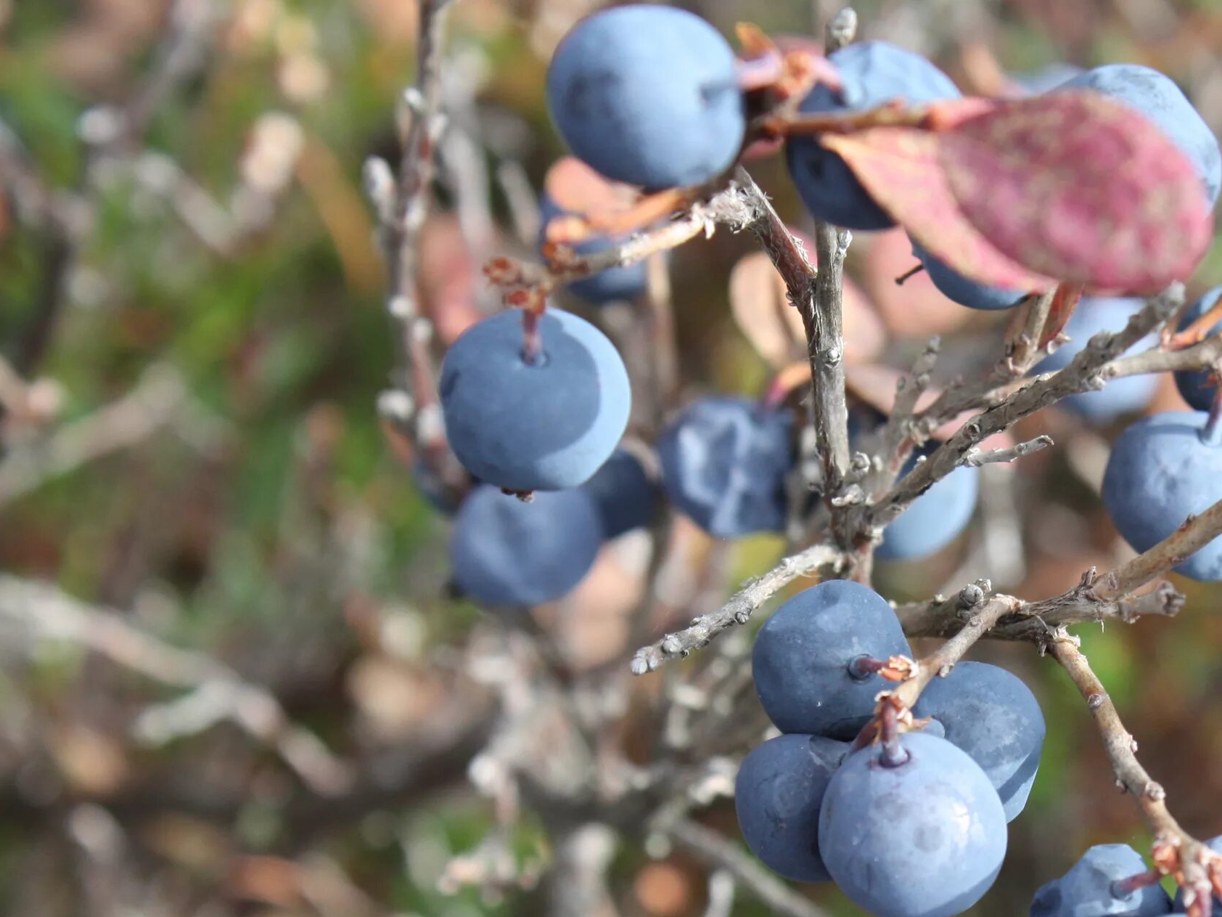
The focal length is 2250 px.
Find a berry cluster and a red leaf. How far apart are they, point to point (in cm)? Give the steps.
Berry cluster: at (884, 762), depth ~ 8.7 cm
Red leaf: at (1082, 192), depth ~ 7.9 cm
Offset across the image ~ 2.1 cm
Depth offset = 8.7 - 7.9 = 0.8 cm
Total distance = sqrt(offset across the image**2 + depth offset**2) = sqrt(2.1**2 + 0.8**2) = 2.2 cm
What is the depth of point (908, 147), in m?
0.081
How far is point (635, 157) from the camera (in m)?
0.081
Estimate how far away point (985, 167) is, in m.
0.080
